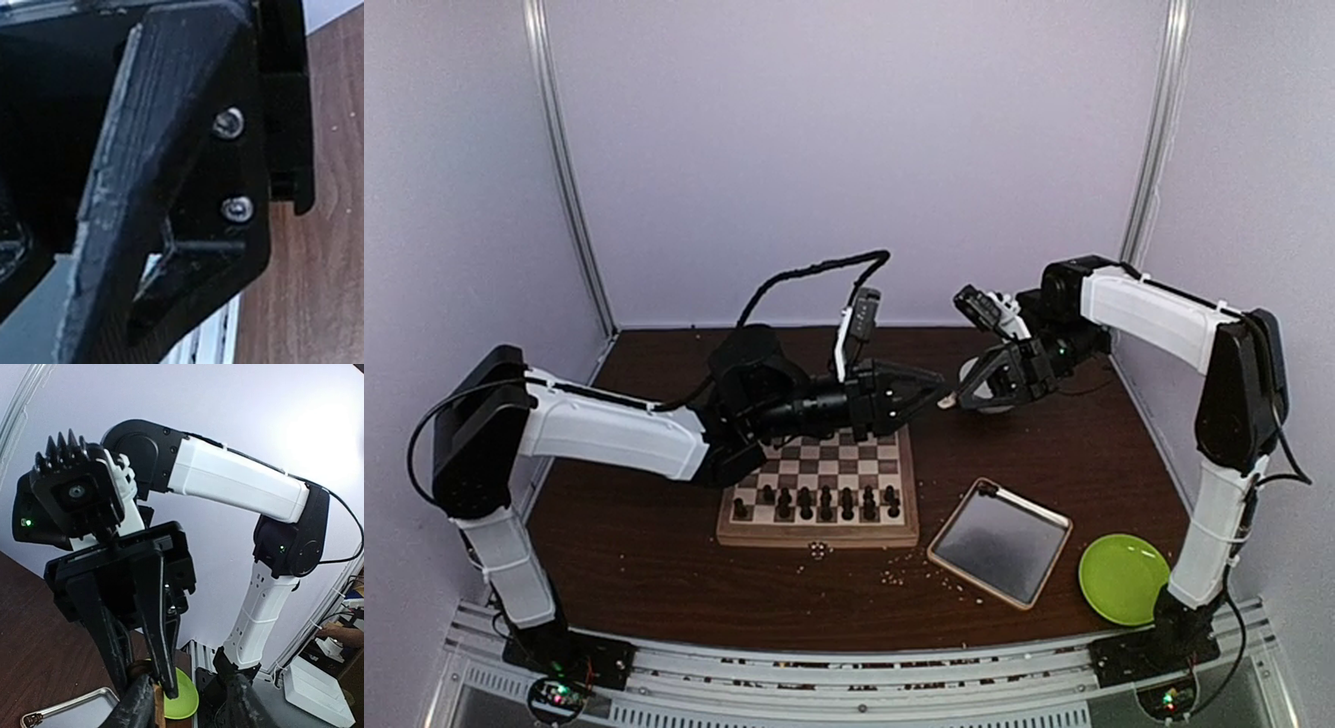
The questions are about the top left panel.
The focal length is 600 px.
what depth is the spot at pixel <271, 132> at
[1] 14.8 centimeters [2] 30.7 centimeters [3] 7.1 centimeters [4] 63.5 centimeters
[1]
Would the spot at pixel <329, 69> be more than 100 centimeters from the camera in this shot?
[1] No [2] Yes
[1]
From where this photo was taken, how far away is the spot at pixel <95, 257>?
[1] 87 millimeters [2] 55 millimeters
[1]
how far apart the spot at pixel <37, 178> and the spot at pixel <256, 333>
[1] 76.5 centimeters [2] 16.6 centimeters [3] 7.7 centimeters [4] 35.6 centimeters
[4]
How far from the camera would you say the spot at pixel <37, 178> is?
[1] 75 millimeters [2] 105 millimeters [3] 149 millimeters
[3]
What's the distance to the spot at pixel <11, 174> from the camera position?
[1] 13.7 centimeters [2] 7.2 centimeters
[1]
